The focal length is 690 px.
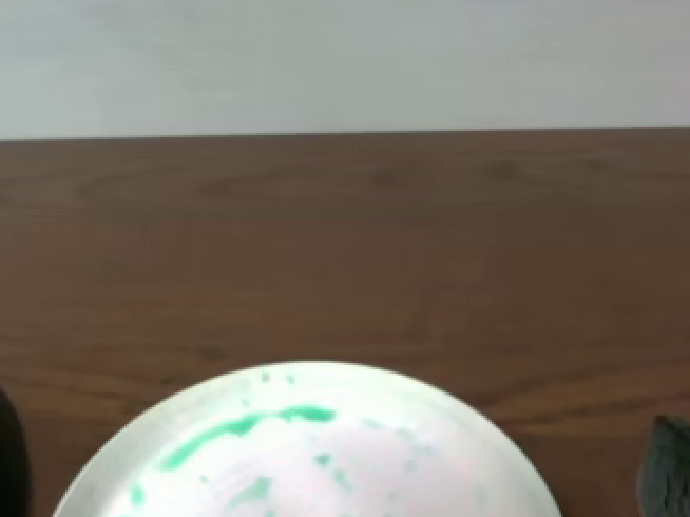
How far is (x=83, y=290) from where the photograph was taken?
42.2cm

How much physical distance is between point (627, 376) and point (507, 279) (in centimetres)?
9.4

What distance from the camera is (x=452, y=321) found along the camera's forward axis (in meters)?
0.39

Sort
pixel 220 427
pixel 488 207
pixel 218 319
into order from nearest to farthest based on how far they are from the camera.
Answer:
pixel 220 427, pixel 218 319, pixel 488 207

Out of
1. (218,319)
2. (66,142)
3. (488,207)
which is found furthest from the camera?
(66,142)

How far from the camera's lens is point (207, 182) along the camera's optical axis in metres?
0.54

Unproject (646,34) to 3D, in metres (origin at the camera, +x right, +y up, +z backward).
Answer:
(0.244, 0.183, -0.568)

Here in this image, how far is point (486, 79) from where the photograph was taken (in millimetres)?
589

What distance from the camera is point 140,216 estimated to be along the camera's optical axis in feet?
1.64

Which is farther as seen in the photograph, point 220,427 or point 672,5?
point 672,5

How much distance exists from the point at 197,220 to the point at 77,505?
0.26 metres

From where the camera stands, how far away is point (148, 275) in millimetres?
434

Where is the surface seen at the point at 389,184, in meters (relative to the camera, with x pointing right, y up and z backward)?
(0.033, 0.057, -0.531)

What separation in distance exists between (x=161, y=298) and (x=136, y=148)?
235 mm

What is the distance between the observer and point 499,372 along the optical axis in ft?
1.17

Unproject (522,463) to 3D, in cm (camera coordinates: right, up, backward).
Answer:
(6.8, -7.9, -27.4)

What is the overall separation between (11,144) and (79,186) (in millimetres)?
132

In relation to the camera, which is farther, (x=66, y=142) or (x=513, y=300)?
(x=66, y=142)

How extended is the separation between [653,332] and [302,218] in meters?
0.23

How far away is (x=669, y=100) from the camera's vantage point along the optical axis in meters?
0.59

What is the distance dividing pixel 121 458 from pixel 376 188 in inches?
11.87

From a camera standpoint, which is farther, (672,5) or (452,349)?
(672,5)

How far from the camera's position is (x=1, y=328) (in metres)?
0.39
